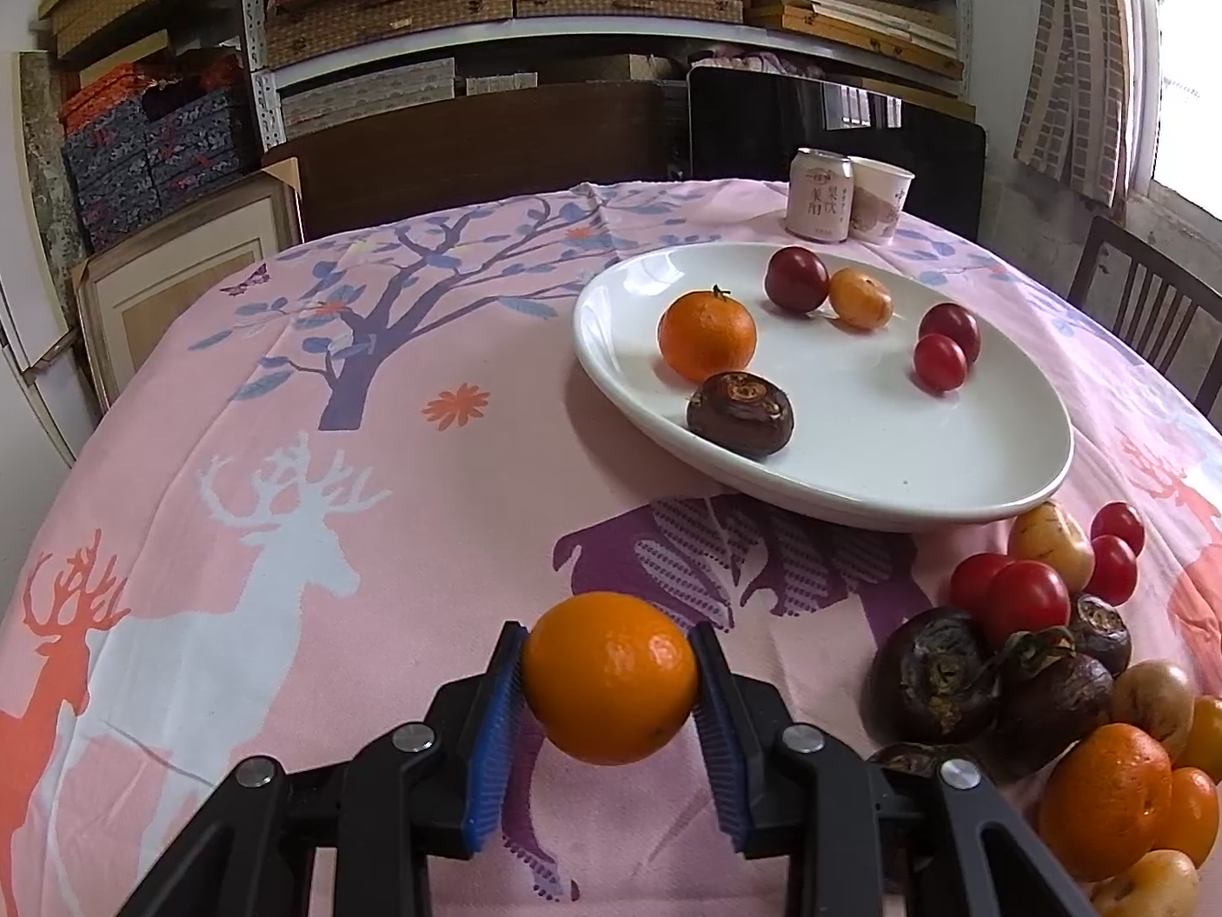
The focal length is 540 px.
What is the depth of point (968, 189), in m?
1.10
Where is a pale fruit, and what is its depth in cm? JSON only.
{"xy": [1046, 532], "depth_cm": 14.6}
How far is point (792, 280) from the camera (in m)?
0.28
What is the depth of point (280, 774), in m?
0.07
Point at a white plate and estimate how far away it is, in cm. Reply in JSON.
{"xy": [881, 454], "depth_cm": 20.8}
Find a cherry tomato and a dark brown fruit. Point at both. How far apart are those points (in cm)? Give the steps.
Cherry tomato: pixel (939, 363), depth: about 23.2 cm
Dark brown fruit: pixel (736, 410), depth: about 19.1 cm
Gap across the image: about 13.1 cm
Depth gap = 23.2 - 19.1 = 4.1 cm
Straight-line distance = sqrt(gap across the image^2 + depth gap^2) = sqrt(13.1^2 + 4.1^2) = 13.7 cm
